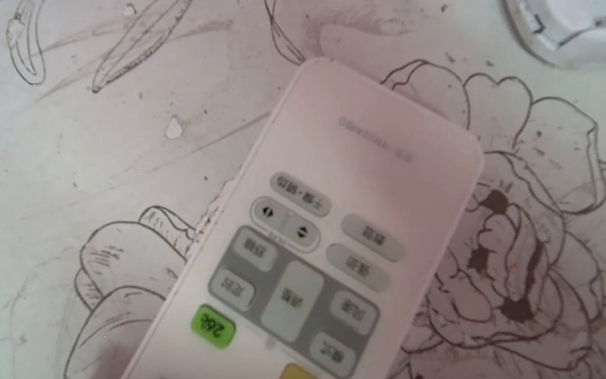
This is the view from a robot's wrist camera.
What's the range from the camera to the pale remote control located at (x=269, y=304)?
9.3 centimeters from the camera.
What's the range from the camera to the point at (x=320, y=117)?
10.4 centimeters from the camera.
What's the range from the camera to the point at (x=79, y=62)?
11.8 centimeters from the camera.
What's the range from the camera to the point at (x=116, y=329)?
10.3 centimeters from the camera.
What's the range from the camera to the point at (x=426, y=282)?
10.0 centimeters from the camera.
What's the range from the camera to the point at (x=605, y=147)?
13.2 centimeters from the camera.
